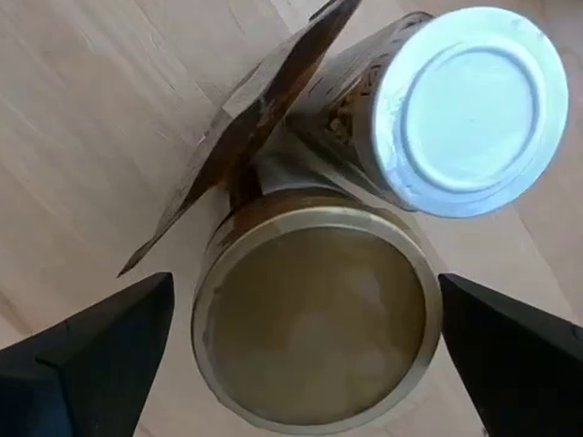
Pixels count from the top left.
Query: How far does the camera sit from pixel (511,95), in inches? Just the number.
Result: 3.4
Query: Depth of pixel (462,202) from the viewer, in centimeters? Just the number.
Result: 9.2
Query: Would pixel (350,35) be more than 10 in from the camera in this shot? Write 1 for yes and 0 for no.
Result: 0
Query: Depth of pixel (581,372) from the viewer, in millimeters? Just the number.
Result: 65
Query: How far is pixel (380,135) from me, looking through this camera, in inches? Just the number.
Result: 3.3
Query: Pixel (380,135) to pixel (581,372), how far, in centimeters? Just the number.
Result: 5.4
